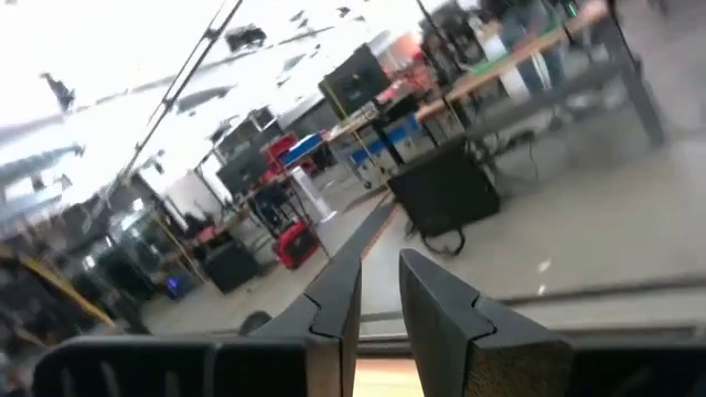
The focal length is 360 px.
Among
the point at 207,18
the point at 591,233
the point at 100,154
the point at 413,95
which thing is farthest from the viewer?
the point at 100,154

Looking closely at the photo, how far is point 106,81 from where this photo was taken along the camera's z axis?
372.2 centimetres

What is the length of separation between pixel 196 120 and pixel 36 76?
1.575 m

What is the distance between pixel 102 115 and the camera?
4.006m

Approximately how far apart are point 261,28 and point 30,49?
215.5 centimetres

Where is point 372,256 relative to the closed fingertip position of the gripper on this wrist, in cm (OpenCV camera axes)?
(16.6, 42.9, 275.7)

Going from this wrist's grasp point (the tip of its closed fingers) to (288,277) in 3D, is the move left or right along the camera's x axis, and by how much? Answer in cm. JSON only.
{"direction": "left", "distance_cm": 62.0}

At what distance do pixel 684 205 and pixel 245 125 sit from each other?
4.266 meters

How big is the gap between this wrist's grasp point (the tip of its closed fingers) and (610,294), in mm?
1531

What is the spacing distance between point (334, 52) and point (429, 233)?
3037 millimetres

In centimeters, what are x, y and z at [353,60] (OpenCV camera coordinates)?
(2.5, -107.1, 272.4)

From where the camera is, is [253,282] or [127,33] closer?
[127,33]

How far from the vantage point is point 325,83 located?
285.1 cm

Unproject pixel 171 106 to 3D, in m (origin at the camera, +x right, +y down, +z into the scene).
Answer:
(-2.127, -1.120, 4.236)

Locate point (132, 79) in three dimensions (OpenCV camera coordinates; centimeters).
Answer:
(-239.7, -133.0, 391.4)

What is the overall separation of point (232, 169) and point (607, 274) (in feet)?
11.437

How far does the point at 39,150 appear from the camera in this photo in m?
3.871

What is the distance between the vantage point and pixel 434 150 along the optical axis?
235.3 centimetres

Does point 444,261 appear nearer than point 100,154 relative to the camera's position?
Yes

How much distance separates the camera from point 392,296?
2.156 m

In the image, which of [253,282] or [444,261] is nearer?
[444,261]

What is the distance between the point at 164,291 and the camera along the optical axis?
4.684 m

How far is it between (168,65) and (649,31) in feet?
15.441

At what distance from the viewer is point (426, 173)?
2.268m

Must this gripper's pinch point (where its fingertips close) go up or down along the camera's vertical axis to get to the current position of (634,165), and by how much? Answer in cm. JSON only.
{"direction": "up", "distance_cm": 19.7}

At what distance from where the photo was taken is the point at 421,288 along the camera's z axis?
0.083 m

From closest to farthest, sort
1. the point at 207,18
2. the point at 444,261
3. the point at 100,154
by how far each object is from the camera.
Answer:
the point at 444,261, the point at 207,18, the point at 100,154
